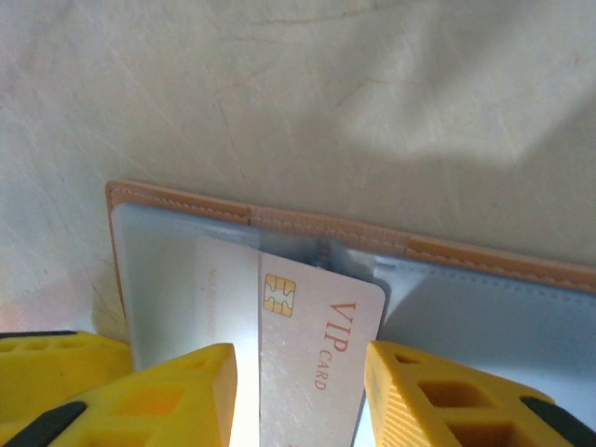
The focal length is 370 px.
Input: If I'm looking through this camera, how far away is the point at (570,129)? A rough figure will do.
Output: 70 millimeters or so.
Input: If I'm looking through this camera, how far away is the point at (344,278)? A rough figure will do.
Output: 91 millimeters or so.
Input: If I'm looking through this camera, how far away is the point at (508,61)? A rough figure will do.
Output: 71 millimeters or so.
Input: If I'm looking through this camera, how far away is the point at (190,405)? A rough figure will do.
Output: 63 millimeters or so.
Input: If I'm looking through this camera, how far away is the point at (105,66)? A rough figure will do.
Output: 114 millimeters or so.
Input: If I'm looking through this camera, how far away is the point at (494,338)? A rough figure will do.
Output: 85 millimeters or so.
Input: The point at (453,82) is less than 100 millimeters from camera, true?
Output: yes
Input: how far apart the point at (344,278) and the point at (190,405)
A rough figure will do.
Output: Close to 45 millimeters.
